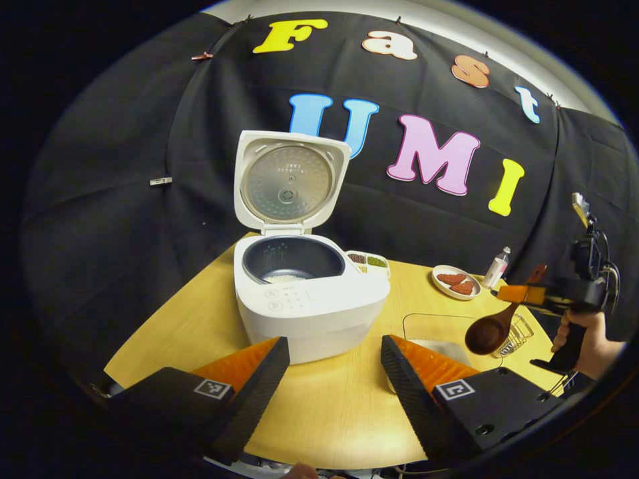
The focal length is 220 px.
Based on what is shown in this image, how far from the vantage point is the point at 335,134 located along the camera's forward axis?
68.7 cm

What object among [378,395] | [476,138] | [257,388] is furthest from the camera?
[476,138]

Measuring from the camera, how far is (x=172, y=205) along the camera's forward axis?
76.5cm

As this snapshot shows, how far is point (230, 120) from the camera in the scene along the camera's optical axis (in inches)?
26.56

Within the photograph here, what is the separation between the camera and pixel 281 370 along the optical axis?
0.124m

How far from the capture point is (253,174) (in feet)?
1.329

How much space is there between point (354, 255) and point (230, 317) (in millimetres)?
475

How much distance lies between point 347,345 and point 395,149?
0.724 metres

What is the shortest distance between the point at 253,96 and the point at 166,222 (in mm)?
711

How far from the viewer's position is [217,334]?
14.22 inches

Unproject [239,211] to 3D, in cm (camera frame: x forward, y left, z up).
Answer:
(43.9, 17.4, 7.0)

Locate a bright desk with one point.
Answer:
(331,406)

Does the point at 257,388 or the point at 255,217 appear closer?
the point at 257,388

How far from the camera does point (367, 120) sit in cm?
64.8

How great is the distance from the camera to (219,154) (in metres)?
0.743

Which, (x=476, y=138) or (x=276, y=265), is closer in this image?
(x=276, y=265)

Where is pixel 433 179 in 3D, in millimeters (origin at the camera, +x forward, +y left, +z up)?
(706, -435, 267)
